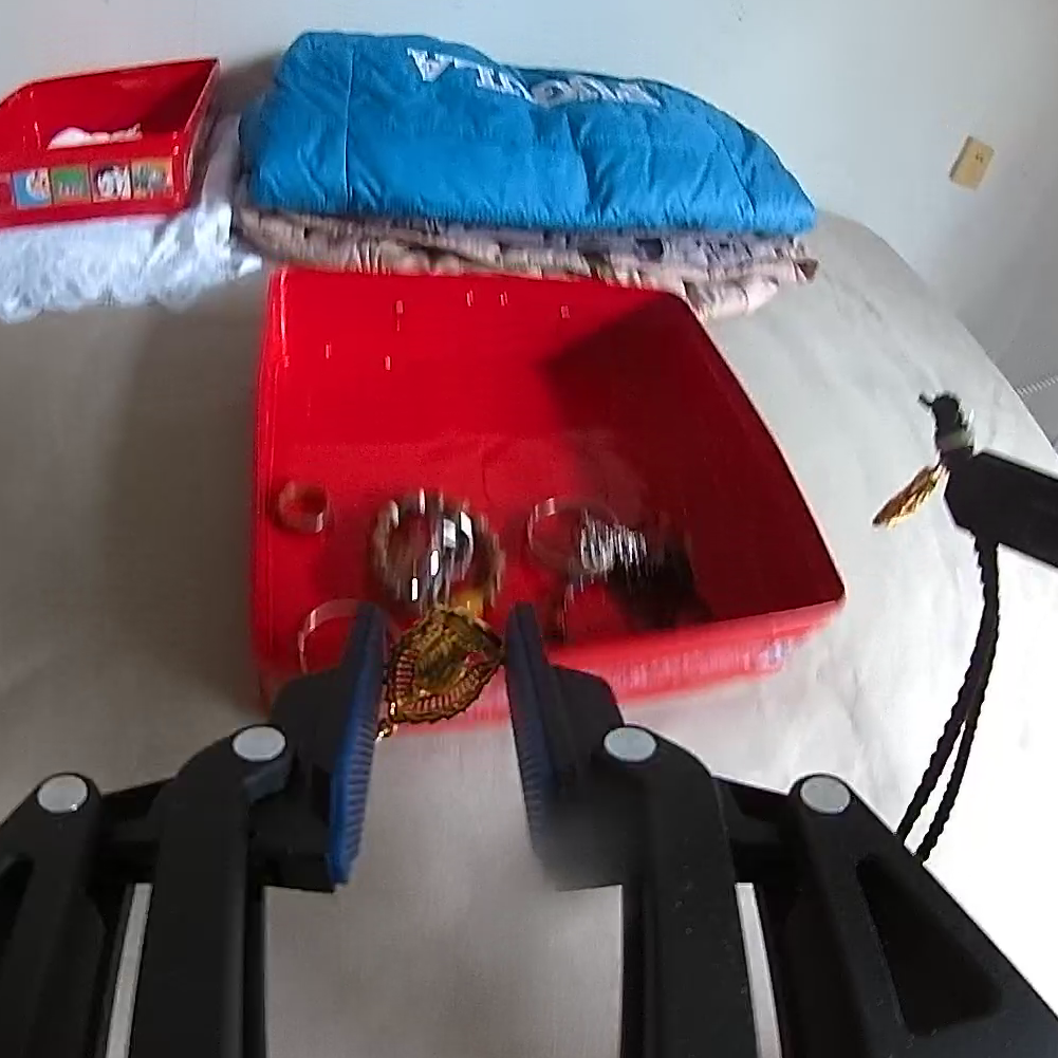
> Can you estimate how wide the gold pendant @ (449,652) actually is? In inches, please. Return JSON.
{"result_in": 0.7}
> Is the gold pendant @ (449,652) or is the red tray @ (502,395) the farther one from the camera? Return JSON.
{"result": "red tray"}
